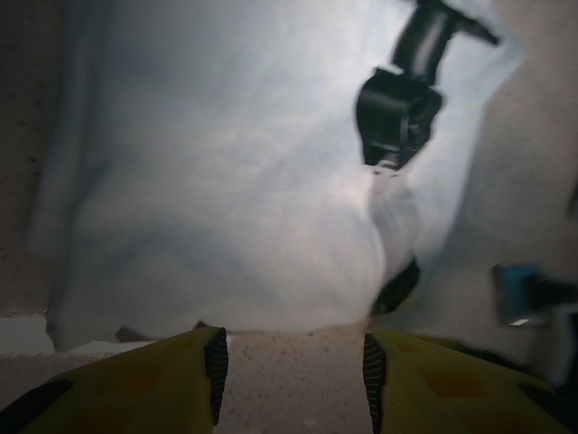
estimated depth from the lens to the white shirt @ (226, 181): 0.176m.
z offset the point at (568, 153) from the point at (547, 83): 0.069m.
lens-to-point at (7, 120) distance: 0.127m.
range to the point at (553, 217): 0.436m.
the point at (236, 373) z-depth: 0.214m.
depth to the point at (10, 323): 0.142m.
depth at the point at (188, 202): 0.170m.
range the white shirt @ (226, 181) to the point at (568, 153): 0.440m.
